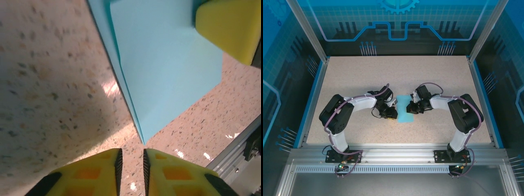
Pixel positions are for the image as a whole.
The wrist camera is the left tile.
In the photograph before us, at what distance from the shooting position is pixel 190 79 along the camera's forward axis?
126mm

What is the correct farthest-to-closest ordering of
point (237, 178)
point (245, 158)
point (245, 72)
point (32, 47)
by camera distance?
point (237, 178) > point (245, 158) > point (245, 72) > point (32, 47)

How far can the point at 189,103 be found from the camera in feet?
0.452

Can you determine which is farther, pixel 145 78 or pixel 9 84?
pixel 145 78

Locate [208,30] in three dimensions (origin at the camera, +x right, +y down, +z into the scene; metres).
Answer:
(0.045, -0.039, 0.091)

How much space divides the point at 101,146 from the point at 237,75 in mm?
159

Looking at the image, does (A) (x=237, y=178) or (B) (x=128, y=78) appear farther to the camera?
(A) (x=237, y=178)

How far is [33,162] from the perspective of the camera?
0.265 feet

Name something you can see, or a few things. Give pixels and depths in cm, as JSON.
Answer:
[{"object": "paper", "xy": [163, 61], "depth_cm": 10.2}]

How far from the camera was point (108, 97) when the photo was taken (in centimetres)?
9.0

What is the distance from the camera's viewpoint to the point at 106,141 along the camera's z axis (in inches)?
4.03

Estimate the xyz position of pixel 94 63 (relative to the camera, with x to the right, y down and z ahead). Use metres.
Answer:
(-0.018, -0.017, 0.078)

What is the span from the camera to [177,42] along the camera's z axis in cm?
10.3

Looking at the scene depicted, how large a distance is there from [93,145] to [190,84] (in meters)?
0.088

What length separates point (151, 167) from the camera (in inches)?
2.70

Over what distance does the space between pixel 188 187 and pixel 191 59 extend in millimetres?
89

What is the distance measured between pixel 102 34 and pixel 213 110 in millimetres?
145

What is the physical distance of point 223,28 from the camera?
0.083 meters
